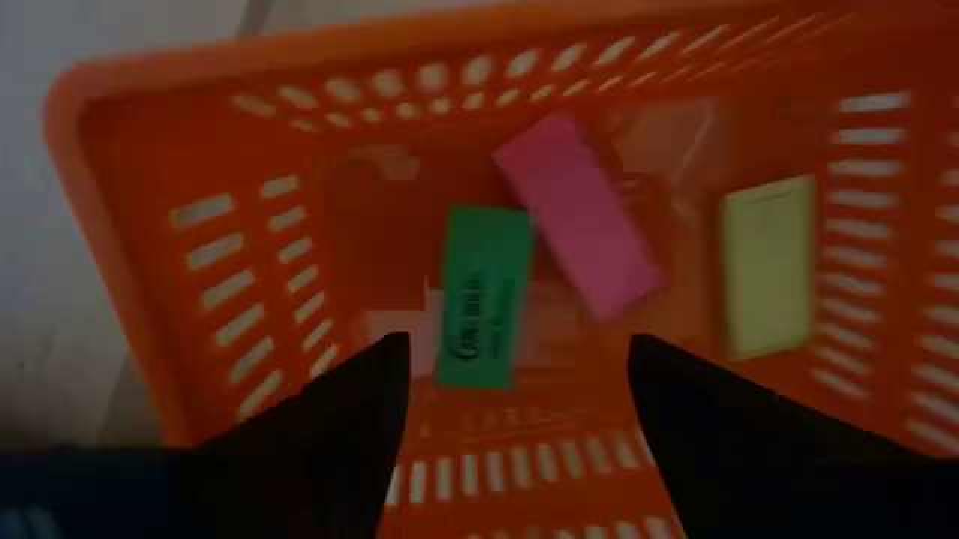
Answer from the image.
In the gripper's camera frame: up or down to point at the pink eraser at pixel (547, 162)? up
Compute the displacement from the fingertips to the green eraser at pixel (487, 231) in the end-effector frame. 0.4 in to the left, 1.0 in up and 0.6 in forward
fingertips to the pink eraser at pixel (547, 162), forward component along the gripper's axis only? approx. 0.7 in
Estimate the left/right move needed to align the gripper with the pink eraser at pixel (547, 162). 0.2 in to the right
